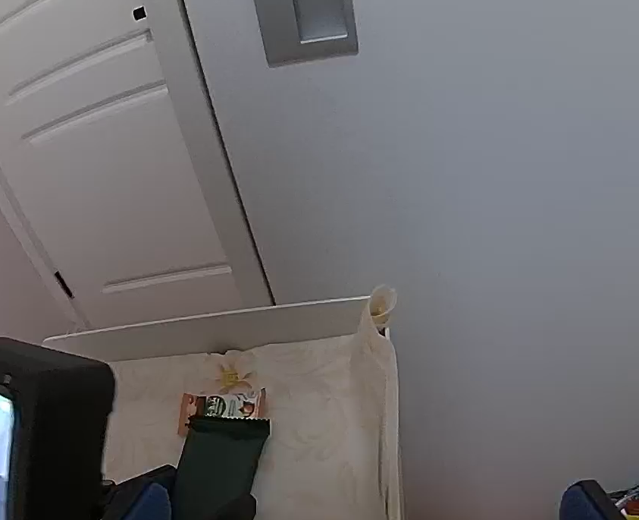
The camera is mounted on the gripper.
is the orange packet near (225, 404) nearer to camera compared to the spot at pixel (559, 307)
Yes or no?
Yes

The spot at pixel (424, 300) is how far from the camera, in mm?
319 millimetres, roughly.

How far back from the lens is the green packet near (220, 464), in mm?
Close to 235 millimetres.

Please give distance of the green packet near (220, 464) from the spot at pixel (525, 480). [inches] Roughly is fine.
roughly 18 inches

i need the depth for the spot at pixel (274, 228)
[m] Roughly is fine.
Roughly 0.29 metres from the viewpoint.

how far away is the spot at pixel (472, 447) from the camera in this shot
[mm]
Roughly 452 millimetres from the viewpoint.

